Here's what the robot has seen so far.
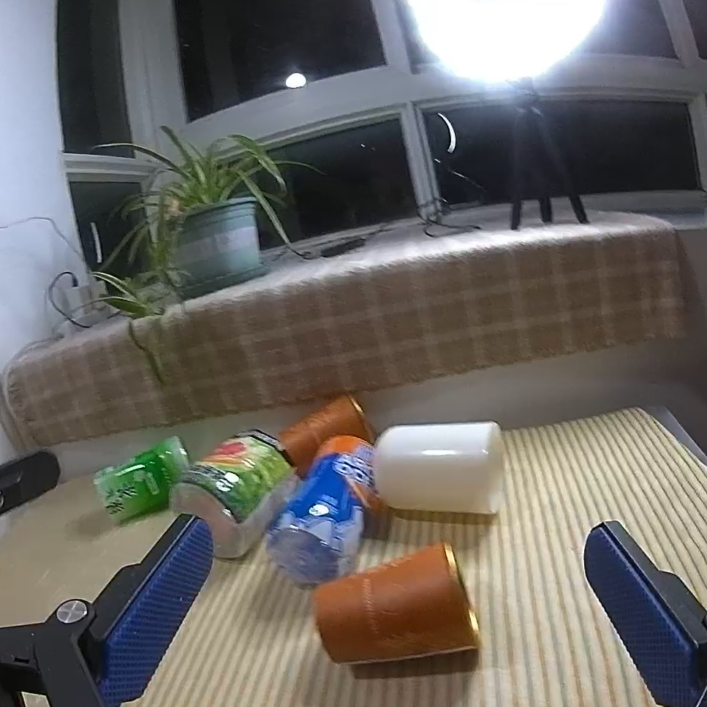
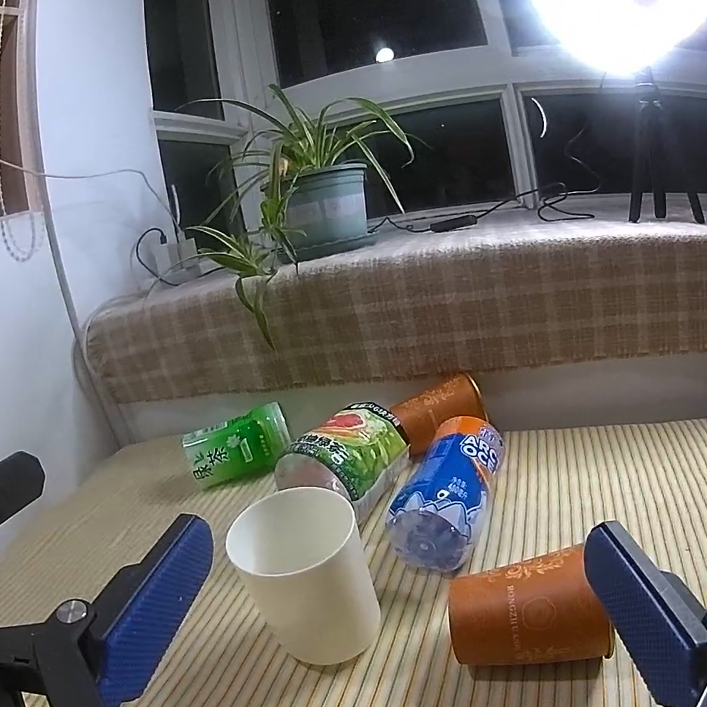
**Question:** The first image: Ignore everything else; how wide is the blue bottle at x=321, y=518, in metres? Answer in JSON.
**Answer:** {"answer_m": 0.06}

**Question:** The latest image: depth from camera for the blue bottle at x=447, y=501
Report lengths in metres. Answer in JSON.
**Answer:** {"answer_m": 0.29}

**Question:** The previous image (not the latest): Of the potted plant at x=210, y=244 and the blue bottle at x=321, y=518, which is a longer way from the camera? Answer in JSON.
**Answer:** {"answer": "potted plant"}

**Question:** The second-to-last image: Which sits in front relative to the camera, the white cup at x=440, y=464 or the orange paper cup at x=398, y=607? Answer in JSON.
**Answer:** {"answer": "orange paper cup"}

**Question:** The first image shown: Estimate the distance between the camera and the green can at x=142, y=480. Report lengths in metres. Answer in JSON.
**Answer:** {"answer_m": 0.43}

